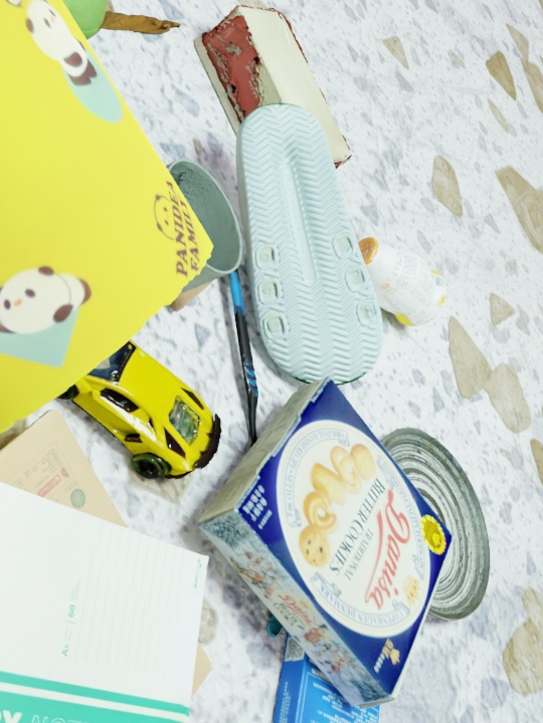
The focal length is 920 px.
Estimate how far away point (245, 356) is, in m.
0.737
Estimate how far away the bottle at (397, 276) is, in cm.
92.5
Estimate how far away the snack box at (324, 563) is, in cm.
69.9
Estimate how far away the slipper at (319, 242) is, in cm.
79.4
